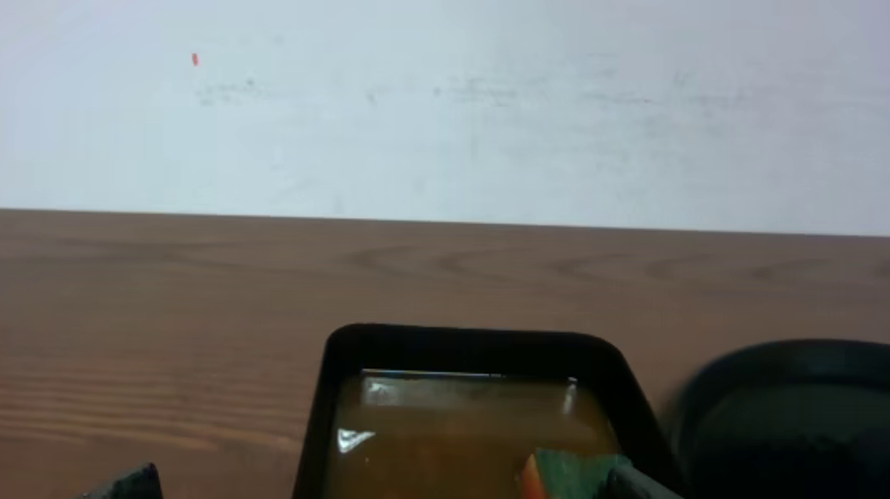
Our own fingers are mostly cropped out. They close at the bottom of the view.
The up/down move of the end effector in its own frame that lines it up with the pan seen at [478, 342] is 10.8 cm down.
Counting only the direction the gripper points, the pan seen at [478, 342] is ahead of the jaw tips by 23.6 cm.
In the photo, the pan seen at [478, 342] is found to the right of the gripper.
